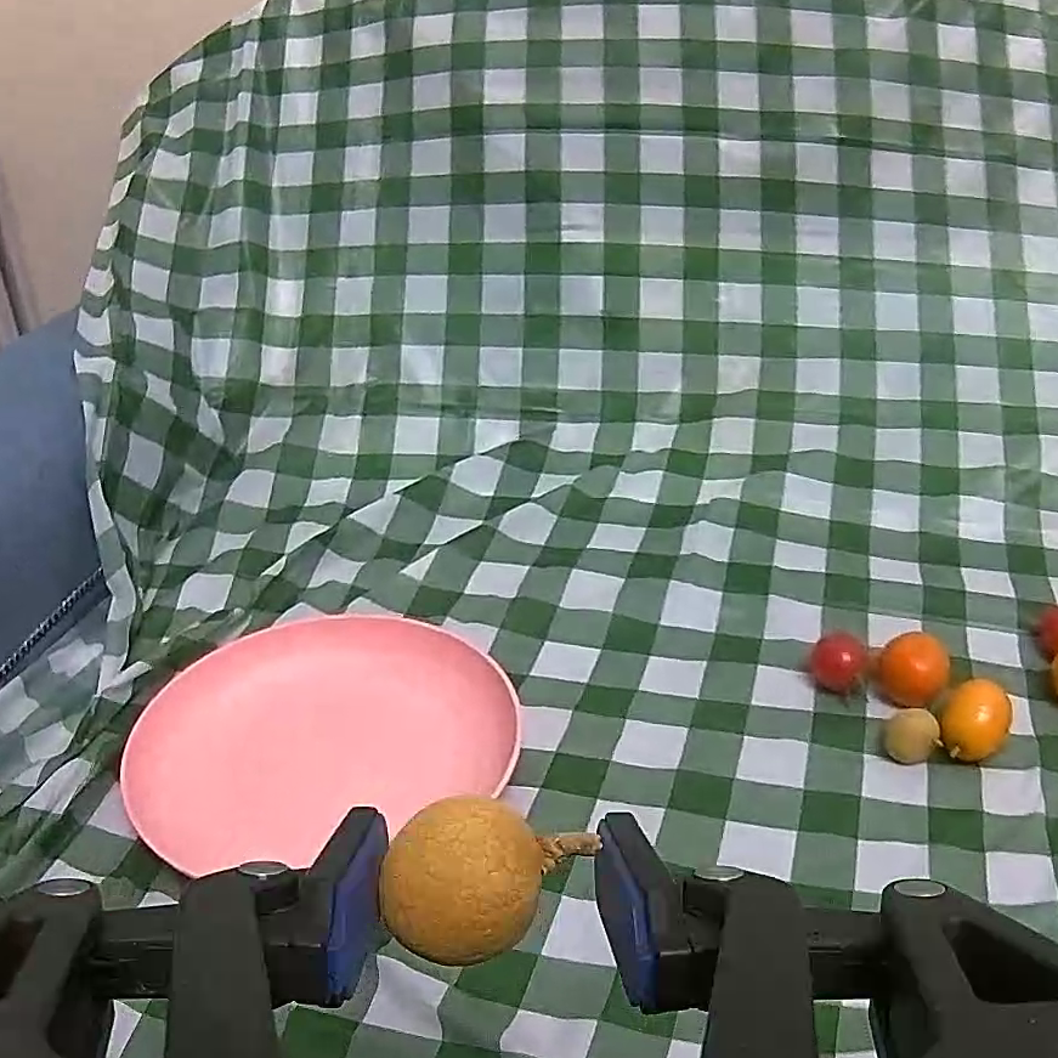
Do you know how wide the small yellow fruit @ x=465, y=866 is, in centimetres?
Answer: Just about 2.3 centimetres.
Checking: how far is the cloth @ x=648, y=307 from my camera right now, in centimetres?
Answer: It's about 67.4 centimetres away.
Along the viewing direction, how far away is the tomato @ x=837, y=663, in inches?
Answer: 18.0 inches.
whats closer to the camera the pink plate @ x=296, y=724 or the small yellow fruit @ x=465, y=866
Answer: Pretty sure it's the small yellow fruit.
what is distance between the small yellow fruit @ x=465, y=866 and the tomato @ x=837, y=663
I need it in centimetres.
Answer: Estimated: 37.7 centimetres.
